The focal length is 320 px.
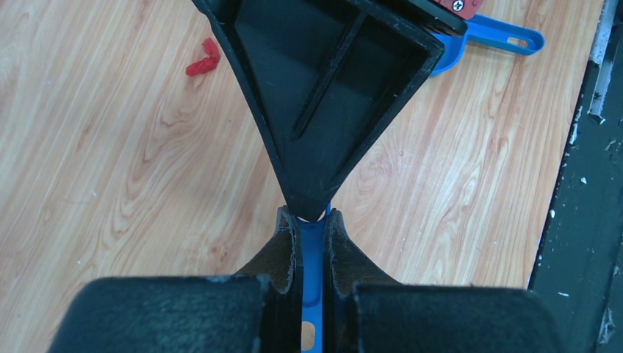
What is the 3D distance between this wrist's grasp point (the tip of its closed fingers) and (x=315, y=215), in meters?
0.024

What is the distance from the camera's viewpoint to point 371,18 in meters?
0.087

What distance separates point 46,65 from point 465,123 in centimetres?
42.1

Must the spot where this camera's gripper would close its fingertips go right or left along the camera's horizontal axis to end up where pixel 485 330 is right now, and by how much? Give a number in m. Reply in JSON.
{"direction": "right", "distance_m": 0.018}

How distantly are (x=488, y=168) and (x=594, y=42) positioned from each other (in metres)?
0.171

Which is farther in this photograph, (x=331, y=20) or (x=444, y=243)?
(x=444, y=243)

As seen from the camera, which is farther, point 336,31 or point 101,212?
point 101,212

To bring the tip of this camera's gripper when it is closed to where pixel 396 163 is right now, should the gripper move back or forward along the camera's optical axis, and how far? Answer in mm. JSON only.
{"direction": "forward", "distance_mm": 150}

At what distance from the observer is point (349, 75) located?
0.100m

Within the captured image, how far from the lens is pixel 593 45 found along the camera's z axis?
1.020ft

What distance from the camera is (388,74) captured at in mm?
99

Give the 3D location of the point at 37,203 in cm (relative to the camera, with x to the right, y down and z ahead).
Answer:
(-26.8, 2.3, 30.0)

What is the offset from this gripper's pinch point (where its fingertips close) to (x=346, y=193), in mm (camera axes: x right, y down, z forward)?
(29, -4, 147)

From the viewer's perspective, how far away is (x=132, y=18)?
32.3 centimetres

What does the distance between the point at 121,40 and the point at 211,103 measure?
4.63 inches

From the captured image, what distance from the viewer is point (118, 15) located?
0.324 m

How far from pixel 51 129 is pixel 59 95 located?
35mm

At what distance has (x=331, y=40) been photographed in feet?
0.316

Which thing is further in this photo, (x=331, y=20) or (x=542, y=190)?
(x=542, y=190)

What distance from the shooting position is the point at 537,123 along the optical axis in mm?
302

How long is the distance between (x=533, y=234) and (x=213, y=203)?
0.297m

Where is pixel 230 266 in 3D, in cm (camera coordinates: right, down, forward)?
(-8.0, 8.0, 29.0)

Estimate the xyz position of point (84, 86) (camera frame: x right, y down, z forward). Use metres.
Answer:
(-0.234, -0.093, 0.314)

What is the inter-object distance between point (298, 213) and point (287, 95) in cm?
4.7

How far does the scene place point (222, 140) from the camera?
30.5 centimetres
